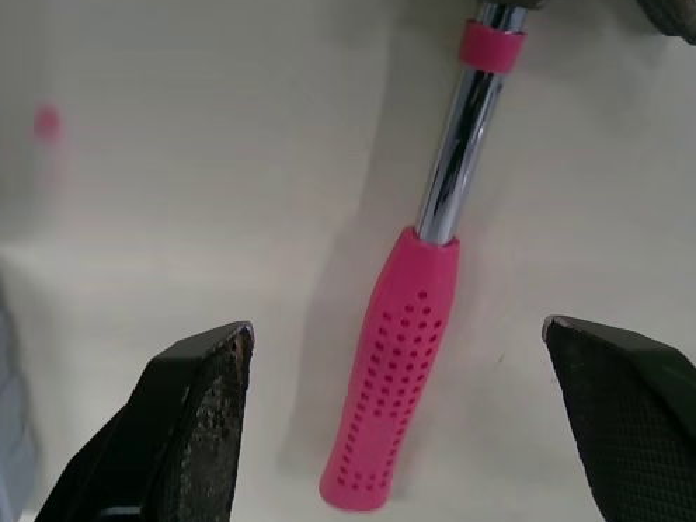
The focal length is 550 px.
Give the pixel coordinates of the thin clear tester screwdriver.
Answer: I don't see a thin clear tester screwdriver.
How far is the pink-handled steel hammer from where the picture was taken? Round it.
Answer: 15 centimeters
